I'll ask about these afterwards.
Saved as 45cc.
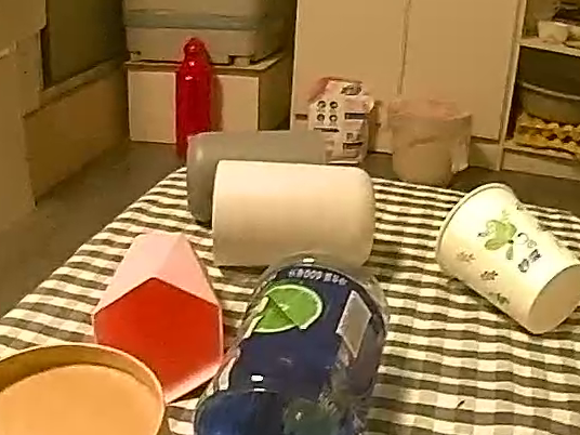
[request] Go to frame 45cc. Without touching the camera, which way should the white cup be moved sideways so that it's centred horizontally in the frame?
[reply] left
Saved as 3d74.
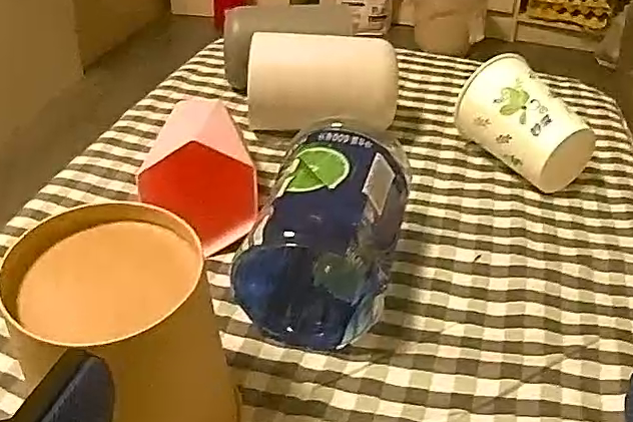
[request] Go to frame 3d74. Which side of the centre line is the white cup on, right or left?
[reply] right
